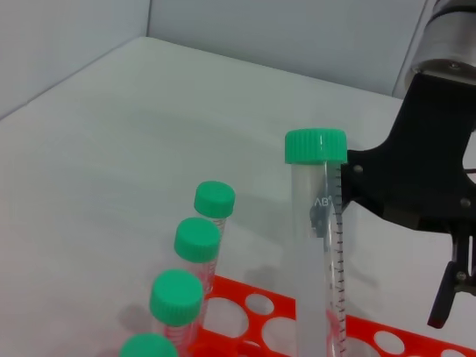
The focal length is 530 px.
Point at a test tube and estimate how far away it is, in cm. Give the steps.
Location: (176, 295)
Edges: (150, 306), (197, 316)
Size in the image = √((197 − 150)² + (316 − 306)²) = 48 px
Actual size ≈ 1.9 cm
Distance from the camera = focal length × actual size ÷ size in the image = 530 × 1.9 ÷ 48 = 21.0 cm
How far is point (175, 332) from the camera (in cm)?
21.4
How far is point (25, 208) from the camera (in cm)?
42.9
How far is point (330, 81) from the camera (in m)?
0.798
